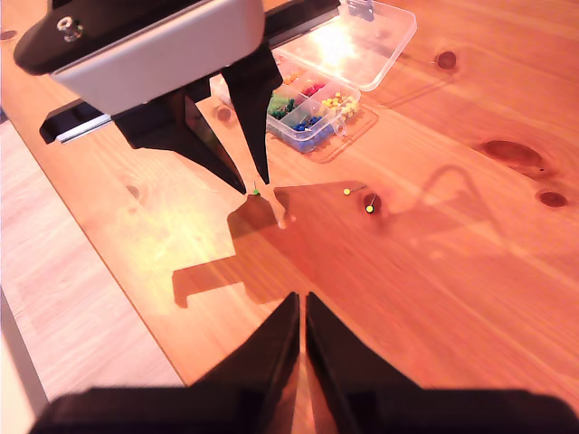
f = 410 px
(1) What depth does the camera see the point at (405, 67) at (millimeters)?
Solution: Depth: 334 millimeters.
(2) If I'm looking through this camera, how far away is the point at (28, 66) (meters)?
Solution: 0.123 meters from the camera.
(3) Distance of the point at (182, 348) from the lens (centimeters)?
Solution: Depth: 22.9 centimeters.
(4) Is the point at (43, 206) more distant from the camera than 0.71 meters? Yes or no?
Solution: no
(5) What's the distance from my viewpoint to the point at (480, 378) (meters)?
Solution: I'd say 0.191 meters.
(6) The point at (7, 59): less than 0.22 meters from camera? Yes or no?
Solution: no
